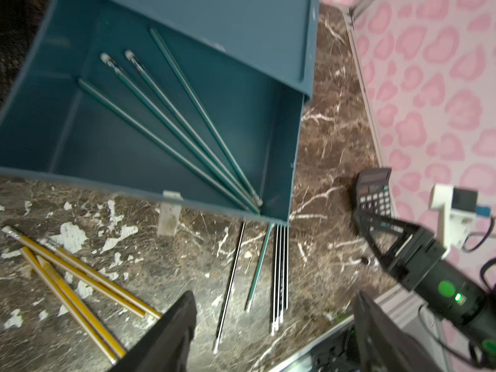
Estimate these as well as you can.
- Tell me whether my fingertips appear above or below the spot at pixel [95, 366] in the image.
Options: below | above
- above
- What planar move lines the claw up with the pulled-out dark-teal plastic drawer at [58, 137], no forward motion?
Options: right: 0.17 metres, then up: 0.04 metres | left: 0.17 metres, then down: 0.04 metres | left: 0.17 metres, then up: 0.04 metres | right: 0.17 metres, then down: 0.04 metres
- left: 0.17 metres, then up: 0.04 metres
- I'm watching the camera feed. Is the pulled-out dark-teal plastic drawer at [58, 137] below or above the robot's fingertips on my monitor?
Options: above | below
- above
